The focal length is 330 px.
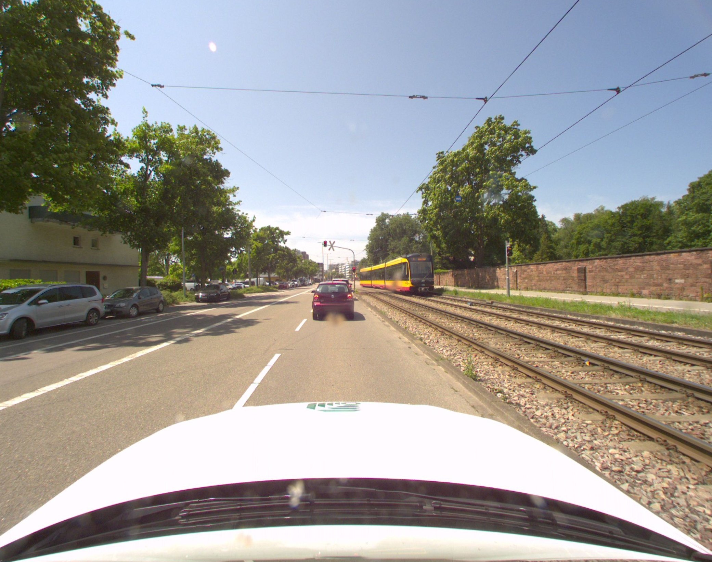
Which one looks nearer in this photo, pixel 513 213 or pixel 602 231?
pixel 513 213

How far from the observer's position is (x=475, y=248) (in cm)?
3794

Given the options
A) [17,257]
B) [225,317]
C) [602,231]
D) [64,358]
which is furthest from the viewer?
[602,231]

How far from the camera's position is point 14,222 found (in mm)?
19613

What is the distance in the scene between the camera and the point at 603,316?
11.2 m

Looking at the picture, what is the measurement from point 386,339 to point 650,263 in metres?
15.2

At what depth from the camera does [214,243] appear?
29.6m

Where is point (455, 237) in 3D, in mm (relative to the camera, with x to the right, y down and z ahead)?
(9400, -4172, 33048)

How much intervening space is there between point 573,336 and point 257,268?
48705 mm

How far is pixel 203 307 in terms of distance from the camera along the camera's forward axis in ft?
69.4

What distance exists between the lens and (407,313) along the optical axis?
48.7 ft

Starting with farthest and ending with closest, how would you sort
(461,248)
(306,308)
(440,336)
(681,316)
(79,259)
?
(461,248) → (79,259) → (306,308) → (681,316) → (440,336)

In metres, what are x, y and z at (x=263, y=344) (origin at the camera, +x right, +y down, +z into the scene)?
(-2.25, 1.49, 7.80)

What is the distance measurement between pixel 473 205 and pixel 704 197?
134 ft

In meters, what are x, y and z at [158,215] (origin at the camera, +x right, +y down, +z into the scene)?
(-13.35, -4.33, 21.15)

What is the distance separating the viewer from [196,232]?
32.7 meters

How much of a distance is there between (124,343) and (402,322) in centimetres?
833

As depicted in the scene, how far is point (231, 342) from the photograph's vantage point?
8.04m

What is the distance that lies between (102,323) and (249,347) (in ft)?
33.6

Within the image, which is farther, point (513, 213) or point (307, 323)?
point (513, 213)

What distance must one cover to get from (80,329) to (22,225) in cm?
1518

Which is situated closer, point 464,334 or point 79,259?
point 464,334

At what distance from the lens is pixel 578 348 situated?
7.56 meters
